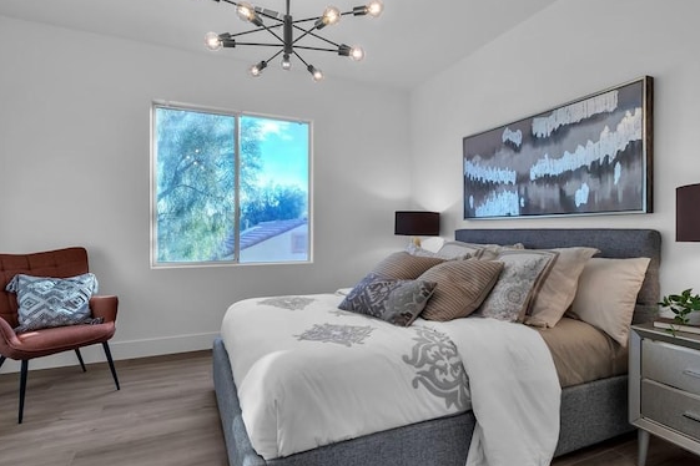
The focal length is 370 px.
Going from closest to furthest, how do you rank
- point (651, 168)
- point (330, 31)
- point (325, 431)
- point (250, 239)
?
point (325, 431) < point (651, 168) < point (330, 31) < point (250, 239)

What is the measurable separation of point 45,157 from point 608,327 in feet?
13.6

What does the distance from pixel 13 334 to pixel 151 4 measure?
7.96 feet

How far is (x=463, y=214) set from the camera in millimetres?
3571

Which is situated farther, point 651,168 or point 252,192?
point 252,192

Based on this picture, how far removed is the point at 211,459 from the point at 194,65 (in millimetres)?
3277

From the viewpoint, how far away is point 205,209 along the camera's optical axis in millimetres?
3652

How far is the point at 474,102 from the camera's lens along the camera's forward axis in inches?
136

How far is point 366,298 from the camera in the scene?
214 cm

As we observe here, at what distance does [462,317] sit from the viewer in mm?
1997

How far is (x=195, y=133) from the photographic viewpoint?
3.62m

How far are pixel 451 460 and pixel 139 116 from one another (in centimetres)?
354

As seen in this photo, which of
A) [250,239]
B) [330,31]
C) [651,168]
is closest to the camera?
[651,168]

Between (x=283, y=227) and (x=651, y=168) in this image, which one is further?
(x=283, y=227)

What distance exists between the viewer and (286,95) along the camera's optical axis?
152 inches

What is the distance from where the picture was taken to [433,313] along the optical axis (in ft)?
6.43

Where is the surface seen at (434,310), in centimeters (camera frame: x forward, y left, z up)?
(197, -45, -42)

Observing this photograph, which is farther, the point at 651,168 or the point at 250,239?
the point at 250,239

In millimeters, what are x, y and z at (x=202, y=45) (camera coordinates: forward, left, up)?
(3388, 1327, 1694)

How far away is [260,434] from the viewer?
125 centimetres

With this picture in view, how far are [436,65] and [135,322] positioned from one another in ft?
12.3

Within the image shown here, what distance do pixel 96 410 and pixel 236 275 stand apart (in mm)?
1577

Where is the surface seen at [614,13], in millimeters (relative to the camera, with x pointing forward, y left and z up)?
(2333, -1668, 1386)
